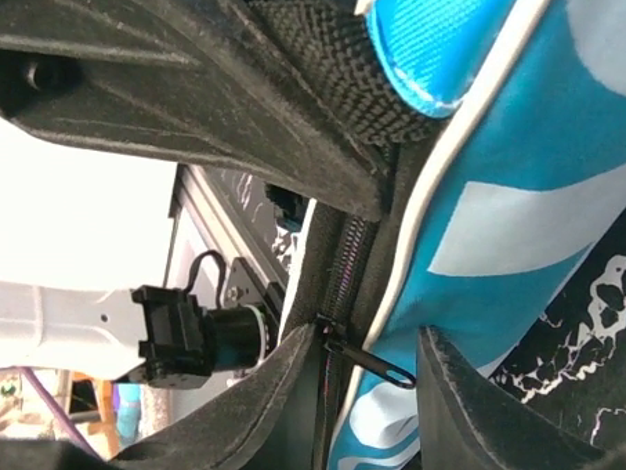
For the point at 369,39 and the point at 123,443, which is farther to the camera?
the point at 123,443

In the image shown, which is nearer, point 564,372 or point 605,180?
point 605,180

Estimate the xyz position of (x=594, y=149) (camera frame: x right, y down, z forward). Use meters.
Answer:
(0.040, -0.012, 0.081)

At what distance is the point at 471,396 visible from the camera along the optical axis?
0.093 meters

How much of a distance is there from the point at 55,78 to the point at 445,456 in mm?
101

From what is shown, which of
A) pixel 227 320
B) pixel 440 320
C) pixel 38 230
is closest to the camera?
pixel 440 320

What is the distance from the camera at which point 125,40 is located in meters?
0.097

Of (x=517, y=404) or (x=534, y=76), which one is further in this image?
(x=517, y=404)

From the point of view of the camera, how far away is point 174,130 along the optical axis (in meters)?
0.116

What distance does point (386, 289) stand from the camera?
0.117 metres

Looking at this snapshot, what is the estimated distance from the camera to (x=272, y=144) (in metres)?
0.098

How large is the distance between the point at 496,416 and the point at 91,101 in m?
0.095

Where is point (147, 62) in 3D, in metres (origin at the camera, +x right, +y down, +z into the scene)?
(-0.025, -0.026, 0.096)

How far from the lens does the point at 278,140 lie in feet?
0.314

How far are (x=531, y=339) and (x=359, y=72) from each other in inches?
10.96

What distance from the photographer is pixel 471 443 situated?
0.074 meters

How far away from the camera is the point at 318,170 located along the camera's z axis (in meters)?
0.096

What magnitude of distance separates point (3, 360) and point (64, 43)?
15.77 inches

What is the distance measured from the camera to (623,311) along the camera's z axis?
0.271 metres

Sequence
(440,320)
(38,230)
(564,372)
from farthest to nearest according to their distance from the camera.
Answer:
(38,230) > (564,372) > (440,320)

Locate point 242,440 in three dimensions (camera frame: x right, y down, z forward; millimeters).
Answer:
(-9, 27, 78)

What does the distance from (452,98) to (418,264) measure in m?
0.040
